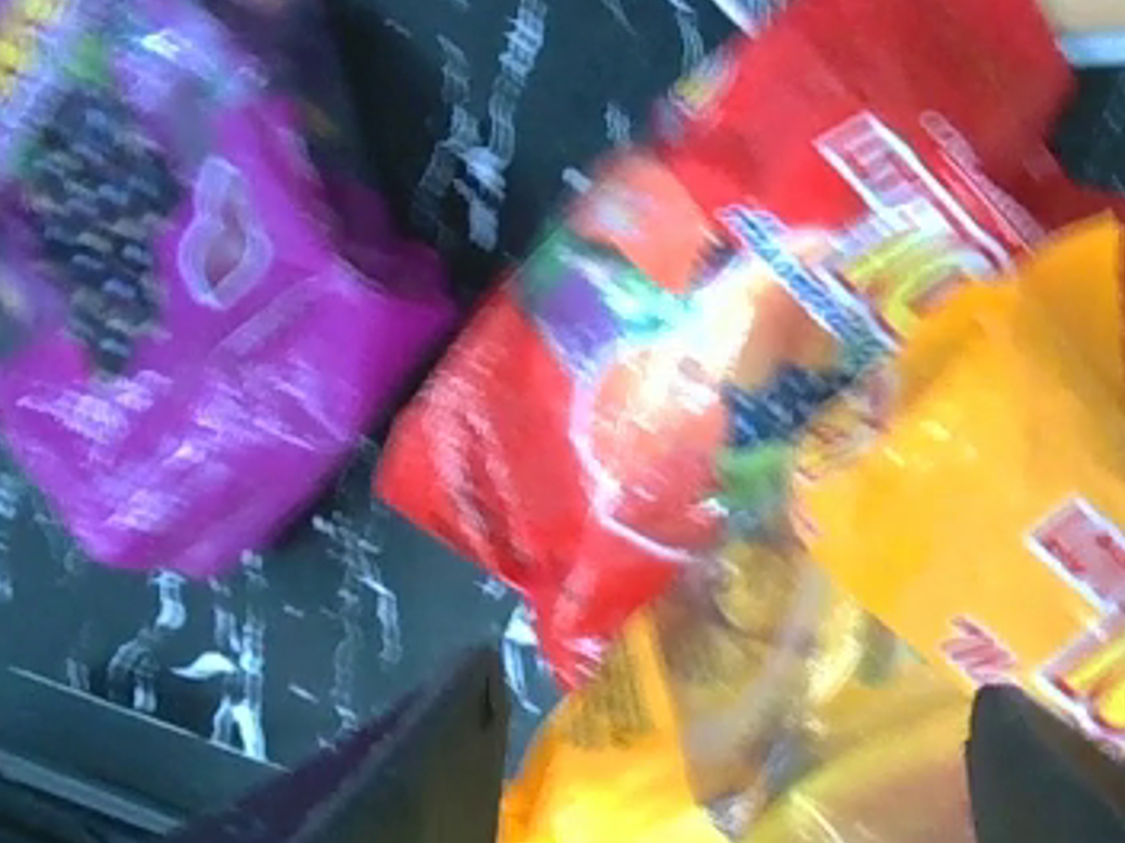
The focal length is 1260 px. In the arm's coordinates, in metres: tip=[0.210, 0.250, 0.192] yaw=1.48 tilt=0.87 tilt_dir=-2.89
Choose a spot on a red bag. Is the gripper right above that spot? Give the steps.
Red bag: pixel (851, 167)
Spot straight below the gripper: (915, 624)
Gap right in the picture ≈ -0.021 m
Gap up in the picture ≈ 0.092 m
Picture right, in the arm's axes = (cos(yaw), sin(yaw)) = (cos(1.48), sin(1.48)) = (0.091, 0.996)
Picture up, in the arm's axes = (-sin(yaw), cos(yaw)) = (-0.996, 0.091)
Move = gap right × picture right + gap up × picture up = -0.021 × (0.091, 0.996) + 0.092 × (-0.996, 0.091) = (-0.094, -0.013) m
Goal = tip + move = (0.210, 0.250) + (-0.094, -0.013) = (0.116, 0.237) m
Length of the move = √((-0.094)² + (-0.013)²) = 0.095 m
Lined up (within 0.02 m)? 0.095 ≥ 0.02, so no
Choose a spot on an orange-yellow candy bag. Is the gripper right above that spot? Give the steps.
Orange-yellow candy bag: pixel (1094, 554)
Spot straight below the gripper: (915, 624)
Gap right in the picture ≈ 0.031 m
Gap up in the picture ≈ 0.013 m
Picture right, in the arm's axes = (cos(yaw), sin(yaw)) = (cos(1.48), sin(1.48)) = (0.091, 0.996)
Picture up, in the arm's axes = (-sin(yaw), cos(yaw)) = (-0.996, 0.091)
Move = gap right × picture right + gap up × picture up = 0.031 × (0.091, 0.996) + 0.013 × (-0.996, 0.091) = (-0.010, 0.032) m
Goal = tip + move = (0.210, 0.250) + (-0.010, 0.032) = (0.200, 0.282) m
Length of the move = √((-0.010)² + 0.032²) = 0.034 m
Lined up (within 0.02 m)? 0.034 ≥ 0.02, so no
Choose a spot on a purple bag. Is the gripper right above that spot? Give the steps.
Purple bag: pixel (186, 304)
Spot straight below the gripper: (915, 624)
Gap right in the picture ≈ -0.202 m
Gap up in the picture ≈ 0.073 m
Picture right, in the arm's axes = (cos(yaw), sin(yaw)) = (cos(1.48), sin(1.48)) = (0.091, 0.996)
Picture up, in the arm's axes = (-sin(yaw), cos(yaw)) = (-0.996, 0.091)
Move = gap right × picture right + gap up × picture up = -0.202 × (0.091, 0.996) + 0.073 × (-0.996, 0.091) = (-0.091, -0.195) m
Goal = tip + move = (0.210, 0.250) + (-0.091, -0.195) = (0.119, 0.055) m
Length of the move = √((-0.091)² + (-0.195)²) = 0.215 m
Lined up (within 0.02 m)? 0.215 ≥ 0.02, so no
